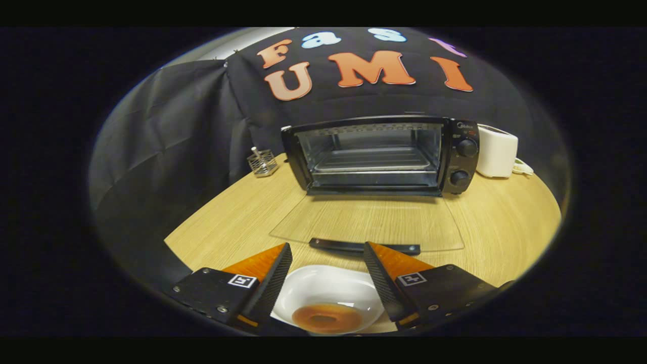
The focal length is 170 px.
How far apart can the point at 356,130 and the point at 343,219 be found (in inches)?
7.07

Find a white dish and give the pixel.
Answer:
[328,288]

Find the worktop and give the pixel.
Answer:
[505, 227]

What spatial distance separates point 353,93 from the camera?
0.619m

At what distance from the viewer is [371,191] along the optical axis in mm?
315

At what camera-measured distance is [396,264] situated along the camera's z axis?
0.093m

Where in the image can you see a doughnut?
(327, 318)

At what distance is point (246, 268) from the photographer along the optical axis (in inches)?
3.50

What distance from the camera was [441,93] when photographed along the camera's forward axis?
45.7 cm

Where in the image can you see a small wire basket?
[262,163]

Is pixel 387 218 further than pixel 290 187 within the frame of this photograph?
No

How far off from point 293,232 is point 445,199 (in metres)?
0.294

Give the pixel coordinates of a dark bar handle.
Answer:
(342, 246)

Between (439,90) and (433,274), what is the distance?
77.9 cm

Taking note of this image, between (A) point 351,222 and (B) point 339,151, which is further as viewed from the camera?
(B) point 339,151

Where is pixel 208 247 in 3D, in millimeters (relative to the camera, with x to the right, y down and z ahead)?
(-276, 156, 282)

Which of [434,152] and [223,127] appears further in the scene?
[223,127]

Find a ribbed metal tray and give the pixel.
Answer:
[374,161]

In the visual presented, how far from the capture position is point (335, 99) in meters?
0.665

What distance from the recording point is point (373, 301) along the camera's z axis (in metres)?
0.136

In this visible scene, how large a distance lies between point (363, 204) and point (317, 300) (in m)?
0.214

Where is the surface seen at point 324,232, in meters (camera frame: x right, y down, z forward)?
(-0.005, 0.086, 0.272)

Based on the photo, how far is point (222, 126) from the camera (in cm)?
80.6
